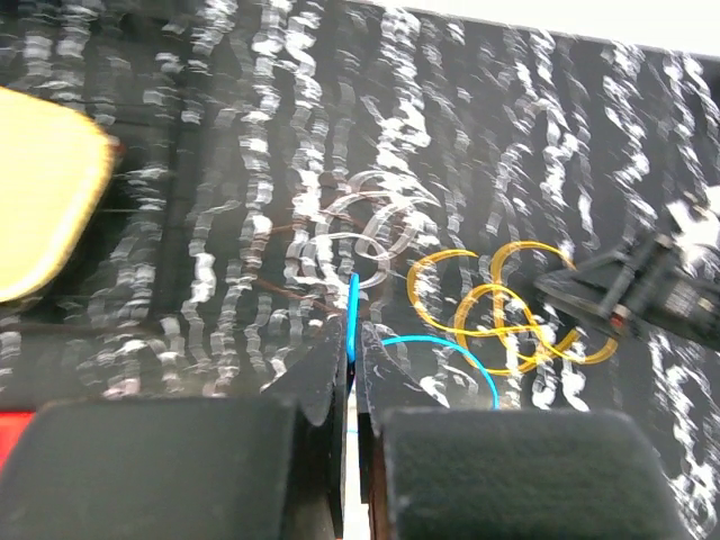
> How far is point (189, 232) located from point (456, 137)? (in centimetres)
My estimate is 34.3 cm.
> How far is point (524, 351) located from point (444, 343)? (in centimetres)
My estimate is 9.6 cm.
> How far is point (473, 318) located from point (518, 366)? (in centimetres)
My estimate is 7.3 cm.
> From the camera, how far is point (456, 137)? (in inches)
Around 22.0 in.
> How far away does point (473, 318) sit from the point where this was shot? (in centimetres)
Point (473, 318) sits about 49.7 cm away.
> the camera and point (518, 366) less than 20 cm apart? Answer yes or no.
No
